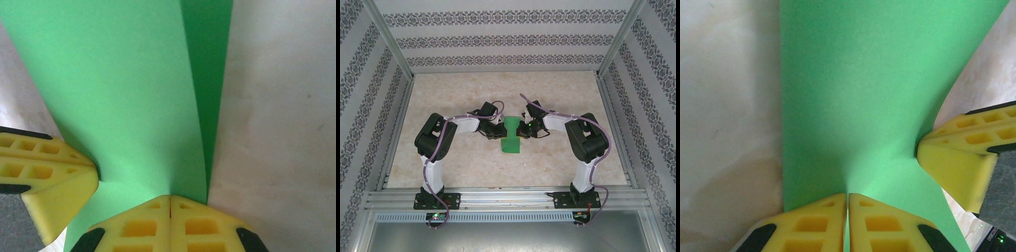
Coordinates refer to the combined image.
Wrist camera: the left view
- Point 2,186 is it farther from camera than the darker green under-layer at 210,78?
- yes
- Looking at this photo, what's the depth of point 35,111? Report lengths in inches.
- ~5.9 inches
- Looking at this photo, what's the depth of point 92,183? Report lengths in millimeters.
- ~117 millimeters
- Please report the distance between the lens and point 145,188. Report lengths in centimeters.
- ~10.1 centimeters
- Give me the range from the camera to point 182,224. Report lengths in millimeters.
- ~66 millimeters
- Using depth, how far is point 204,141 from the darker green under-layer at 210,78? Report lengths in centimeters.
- ~2.2 centimeters
